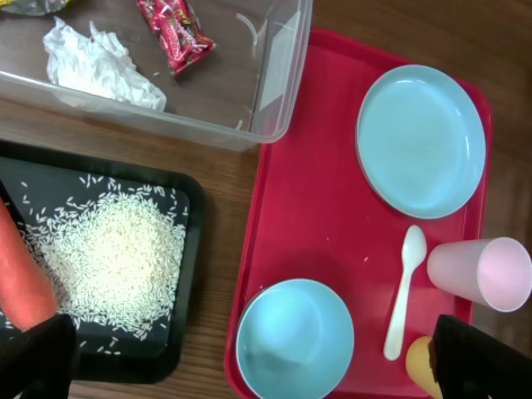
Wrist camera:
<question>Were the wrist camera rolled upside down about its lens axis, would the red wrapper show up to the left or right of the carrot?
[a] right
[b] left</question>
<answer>[b]</answer>
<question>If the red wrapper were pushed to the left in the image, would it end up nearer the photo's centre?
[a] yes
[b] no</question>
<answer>[b]</answer>
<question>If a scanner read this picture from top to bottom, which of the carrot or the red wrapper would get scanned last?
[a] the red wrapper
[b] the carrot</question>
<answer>[b]</answer>
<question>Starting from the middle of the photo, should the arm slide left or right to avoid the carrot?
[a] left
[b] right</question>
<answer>[b]</answer>
